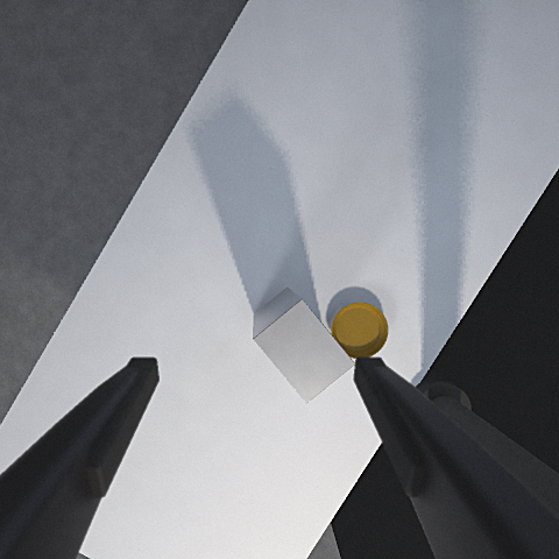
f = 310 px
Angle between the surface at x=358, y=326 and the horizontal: 0°
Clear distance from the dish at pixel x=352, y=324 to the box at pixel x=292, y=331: 0.8 centimetres
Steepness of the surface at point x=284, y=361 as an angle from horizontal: 0°
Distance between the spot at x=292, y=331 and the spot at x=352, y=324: 18.8 centimetres
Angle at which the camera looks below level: 85°
